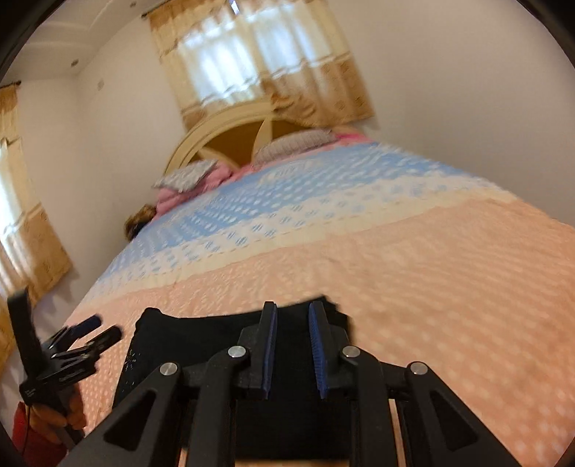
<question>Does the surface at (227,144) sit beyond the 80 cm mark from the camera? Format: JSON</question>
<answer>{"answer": true}</answer>
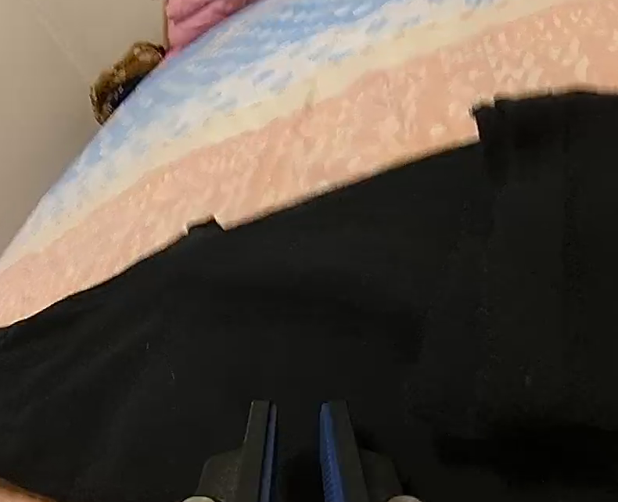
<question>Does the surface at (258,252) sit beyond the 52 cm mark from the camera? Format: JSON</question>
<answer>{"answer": false}</answer>
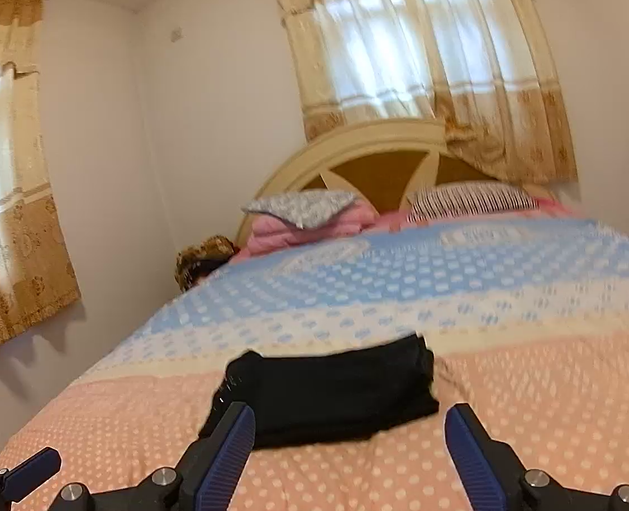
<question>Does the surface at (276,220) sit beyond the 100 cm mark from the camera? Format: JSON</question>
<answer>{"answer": true}</answer>
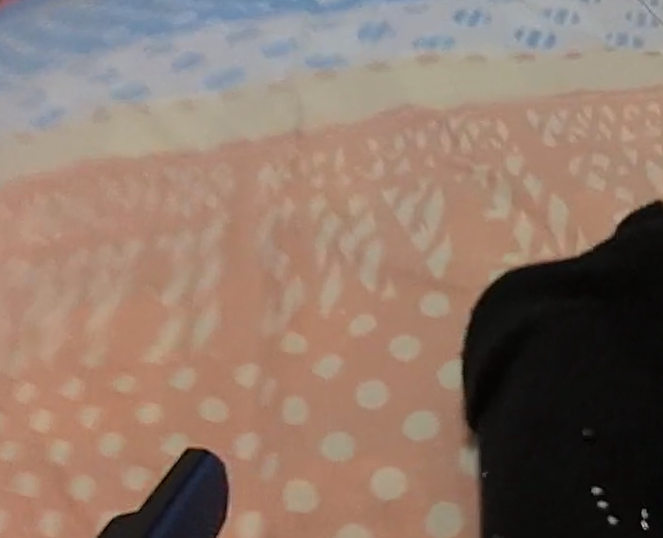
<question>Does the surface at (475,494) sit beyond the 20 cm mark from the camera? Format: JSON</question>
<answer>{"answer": false}</answer>
